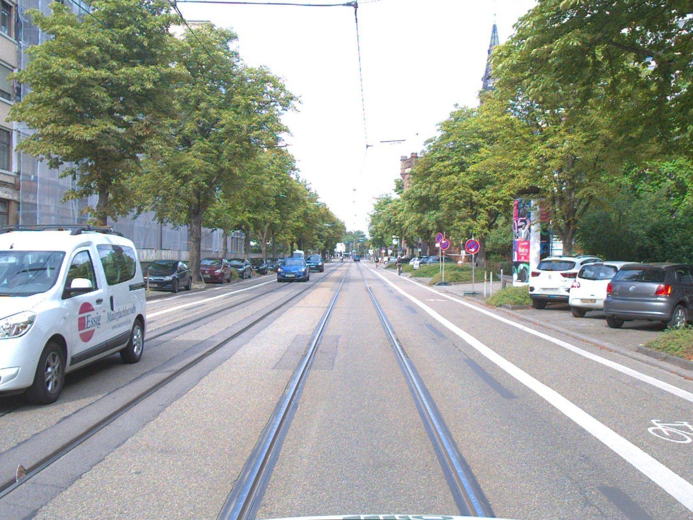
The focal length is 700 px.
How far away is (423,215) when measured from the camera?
7025 centimetres

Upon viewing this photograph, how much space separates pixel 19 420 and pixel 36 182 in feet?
139

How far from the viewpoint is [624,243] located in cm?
3470

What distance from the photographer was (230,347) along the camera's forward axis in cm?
1180

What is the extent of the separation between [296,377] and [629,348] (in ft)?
21.2

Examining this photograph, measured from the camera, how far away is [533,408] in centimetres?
714

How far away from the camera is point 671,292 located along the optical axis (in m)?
14.8

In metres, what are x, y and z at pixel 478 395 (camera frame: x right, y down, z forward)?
(1.48, 1.44, 7.79)

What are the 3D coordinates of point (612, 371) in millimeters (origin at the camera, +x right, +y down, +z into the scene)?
(3769, 1508, 9854)

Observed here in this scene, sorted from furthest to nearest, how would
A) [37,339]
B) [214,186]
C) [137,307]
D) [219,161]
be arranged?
[214,186], [219,161], [137,307], [37,339]

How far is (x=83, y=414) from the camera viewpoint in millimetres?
6859

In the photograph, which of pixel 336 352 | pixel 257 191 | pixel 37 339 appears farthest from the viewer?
pixel 257 191

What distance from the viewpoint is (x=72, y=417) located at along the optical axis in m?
6.78

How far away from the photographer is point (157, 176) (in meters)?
33.2

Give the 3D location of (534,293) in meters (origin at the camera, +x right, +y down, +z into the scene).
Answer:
(5.89, 0.99, 21.82)

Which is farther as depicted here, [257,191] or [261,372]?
[257,191]

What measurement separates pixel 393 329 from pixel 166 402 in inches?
316

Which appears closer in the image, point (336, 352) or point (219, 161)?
point (336, 352)

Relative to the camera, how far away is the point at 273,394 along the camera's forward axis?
786 centimetres

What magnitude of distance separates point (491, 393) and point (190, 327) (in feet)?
28.8

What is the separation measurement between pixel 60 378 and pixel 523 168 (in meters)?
23.9

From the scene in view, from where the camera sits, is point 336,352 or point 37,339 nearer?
point 37,339

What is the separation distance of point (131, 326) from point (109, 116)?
47.8 ft
